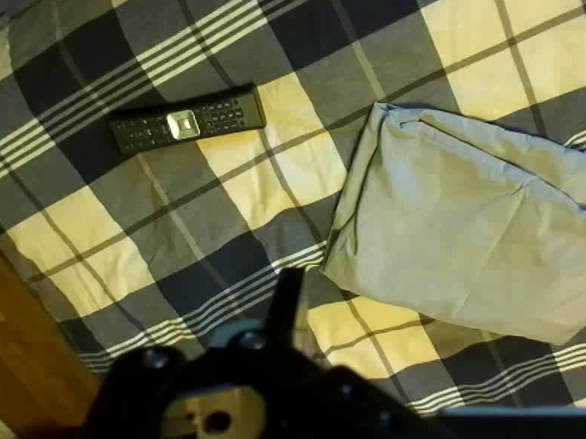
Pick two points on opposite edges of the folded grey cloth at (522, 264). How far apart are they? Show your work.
Physical span ≈ 26.1 cm
Edges: (501, 335), (559, 144)
Span in pixels = √((559 - 501)² + (335 - 144)²) = 200 px
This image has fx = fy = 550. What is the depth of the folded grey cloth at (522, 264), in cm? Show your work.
Distance from the camera = focal length · physical span / span in pixels = 550 · 26.1 / 200 = 71.8 cm
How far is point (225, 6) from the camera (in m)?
0.61
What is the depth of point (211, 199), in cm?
71.3
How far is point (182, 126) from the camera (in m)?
0.66
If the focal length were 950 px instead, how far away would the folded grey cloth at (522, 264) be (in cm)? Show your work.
Distance from the camera = focal length · physical span / span in pixels = 950 · 26.1 / 200 = 124.0 cm
